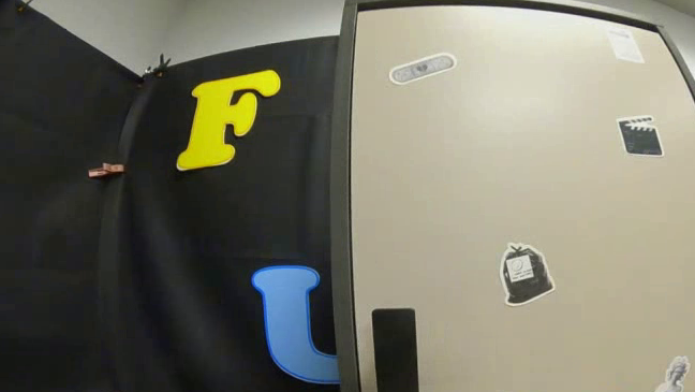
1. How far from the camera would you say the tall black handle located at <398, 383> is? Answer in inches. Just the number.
8.4
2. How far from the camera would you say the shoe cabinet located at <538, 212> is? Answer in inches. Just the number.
8.8
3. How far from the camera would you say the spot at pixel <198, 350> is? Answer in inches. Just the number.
25.4
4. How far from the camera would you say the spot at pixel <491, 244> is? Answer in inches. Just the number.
8.9
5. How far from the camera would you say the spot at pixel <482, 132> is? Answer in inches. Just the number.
9.9
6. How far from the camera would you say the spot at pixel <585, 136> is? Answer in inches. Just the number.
9.0
